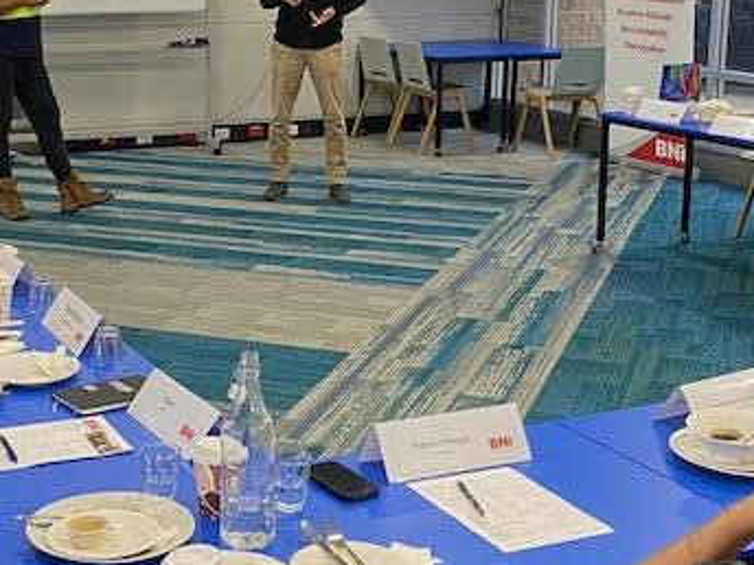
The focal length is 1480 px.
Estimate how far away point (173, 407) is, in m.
2.63
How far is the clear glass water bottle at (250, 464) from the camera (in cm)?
224.8
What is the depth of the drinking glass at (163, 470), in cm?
238.3
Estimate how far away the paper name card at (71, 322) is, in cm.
315.0
